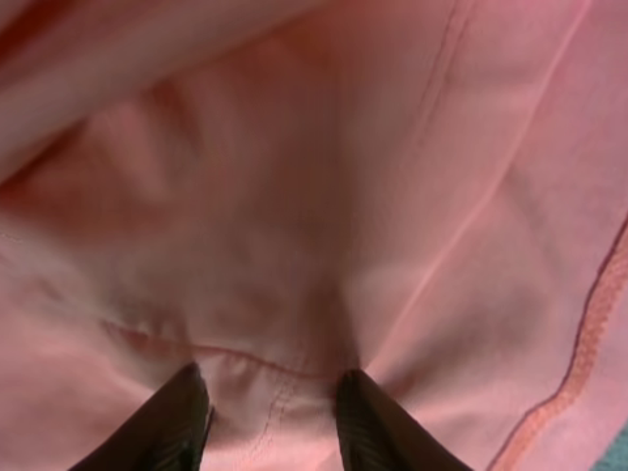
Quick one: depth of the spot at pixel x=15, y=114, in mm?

approx. 75 millimeters

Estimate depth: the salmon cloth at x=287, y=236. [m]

approx. 0.086 meters

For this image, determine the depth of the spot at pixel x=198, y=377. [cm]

approx. 9.0 centimeters

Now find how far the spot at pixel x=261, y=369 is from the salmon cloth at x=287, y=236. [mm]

approx. 33 millimeters

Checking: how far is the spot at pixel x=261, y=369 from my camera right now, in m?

approx. 0.096 meters

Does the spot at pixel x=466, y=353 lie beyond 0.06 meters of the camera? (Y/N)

Y

